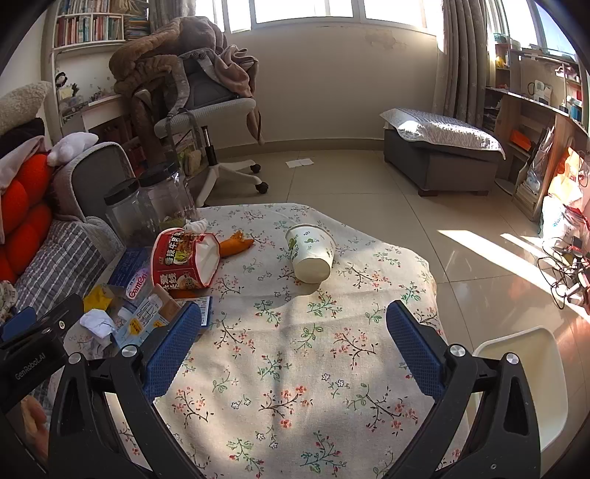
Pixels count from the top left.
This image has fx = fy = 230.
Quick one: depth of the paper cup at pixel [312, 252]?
12.3 inches

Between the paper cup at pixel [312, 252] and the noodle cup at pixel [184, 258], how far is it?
7.3 inches

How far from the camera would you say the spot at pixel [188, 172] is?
61.1 inches

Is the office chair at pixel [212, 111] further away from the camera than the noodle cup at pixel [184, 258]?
yes

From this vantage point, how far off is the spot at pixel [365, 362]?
8.9 inches

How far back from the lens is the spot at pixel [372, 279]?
12.7 inches

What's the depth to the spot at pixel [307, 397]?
8.0 inches

